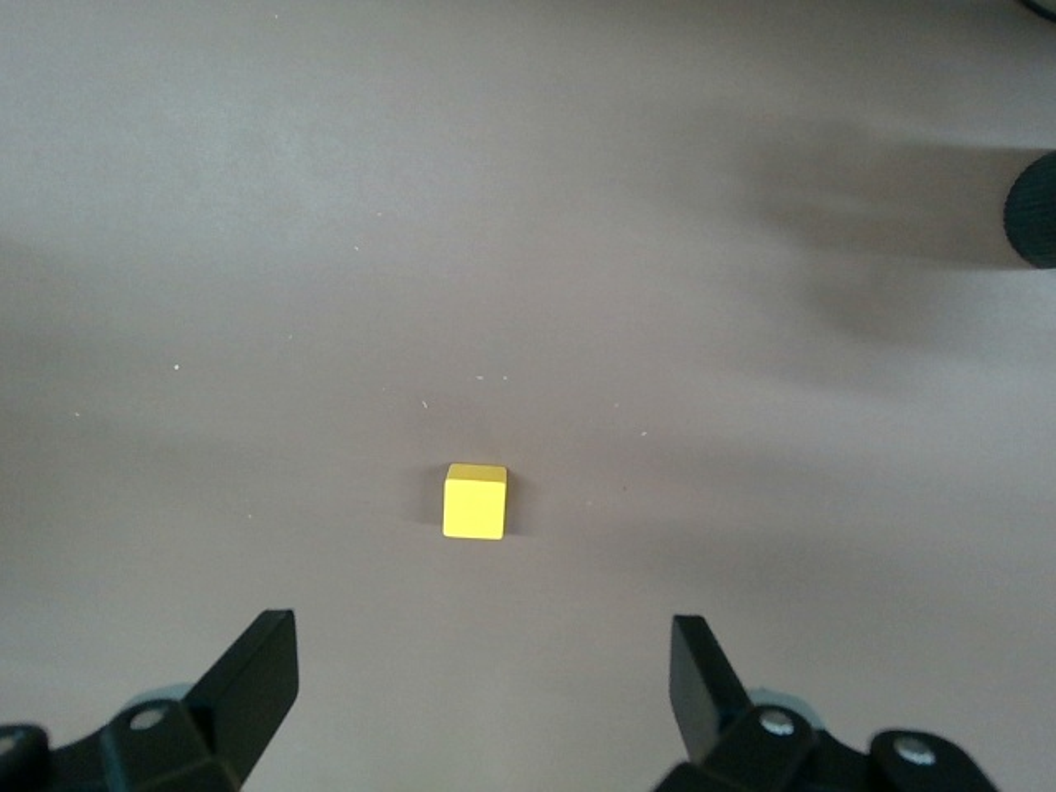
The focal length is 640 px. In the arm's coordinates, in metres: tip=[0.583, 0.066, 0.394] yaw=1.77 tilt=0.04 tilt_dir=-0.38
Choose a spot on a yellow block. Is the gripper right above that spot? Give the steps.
Yellow block: at (474, 487)
Going straight down, the gripper lands at: (524, 400)
Error right in the image ≈ -0.041 m
Error up in the image ≈ -0.065 m
Image right, in the arm's axes = (cos(yaw), sin(yaw)) = (cos(1.77), sin(1.77)) = (-0.198, 0.980)
Image up, in the arm's axes = (-sin(yaw), cos(yaw)) = (-0.980, -0.198)
Move = error right × image right + error up × image up = -0.041 × (-0.198, 0.980) + (-0.065) × (-0.980, -0.198) = (0.072, -0.027) m
Goal = tip + move = (0.583, 0.066) + (0.072, -0.027) = (0.655, 0.039) m
Length of the move = √(0.072² + (-0.027)²) = 0.077 m
Lined up (within 0.02 m)? 0.077 ≥ 0.02, so no
